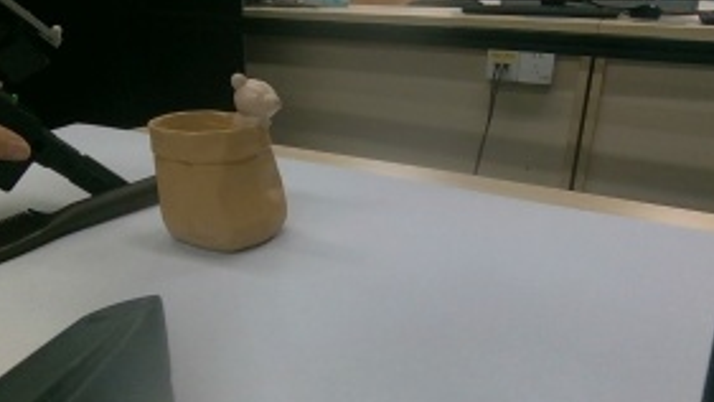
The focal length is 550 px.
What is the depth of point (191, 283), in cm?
32.8
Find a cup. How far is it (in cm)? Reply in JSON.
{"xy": [219, 179], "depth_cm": 34.0}
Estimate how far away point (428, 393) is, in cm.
24.3
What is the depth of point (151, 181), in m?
0.44
